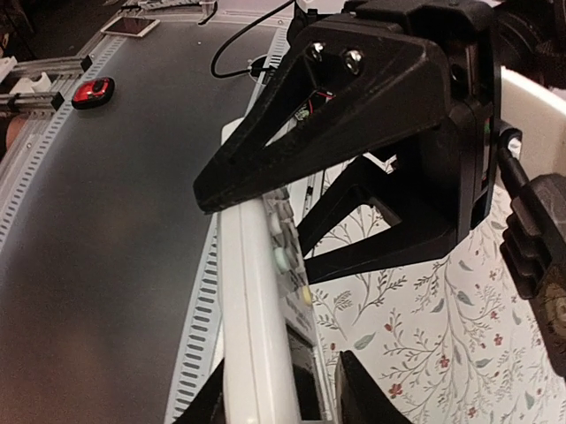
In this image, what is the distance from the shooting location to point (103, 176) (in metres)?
0.39

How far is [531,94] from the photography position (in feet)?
0.21

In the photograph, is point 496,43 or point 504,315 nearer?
point 496,43

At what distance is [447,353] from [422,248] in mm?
295

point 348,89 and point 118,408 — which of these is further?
point 118,408

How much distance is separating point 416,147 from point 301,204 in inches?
10.96

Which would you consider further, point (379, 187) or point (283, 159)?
point (379, 187)

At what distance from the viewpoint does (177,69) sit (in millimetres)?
489

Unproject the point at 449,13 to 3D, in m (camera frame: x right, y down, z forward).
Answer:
(0.046, -0.055, 0.063)

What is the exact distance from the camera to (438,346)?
0.31 metres

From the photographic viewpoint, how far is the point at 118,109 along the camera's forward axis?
442mm

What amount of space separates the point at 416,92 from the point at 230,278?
6.3 centimetres

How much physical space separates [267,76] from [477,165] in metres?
0.46

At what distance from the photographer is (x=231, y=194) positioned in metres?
0.08

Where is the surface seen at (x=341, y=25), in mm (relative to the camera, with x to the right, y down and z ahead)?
(19, -62, 86)

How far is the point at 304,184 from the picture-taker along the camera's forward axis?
1.306ft

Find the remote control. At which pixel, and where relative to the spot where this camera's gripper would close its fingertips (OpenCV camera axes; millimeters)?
[252, 309], offset (-8, -31, -30)

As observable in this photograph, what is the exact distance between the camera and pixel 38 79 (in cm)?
46.8
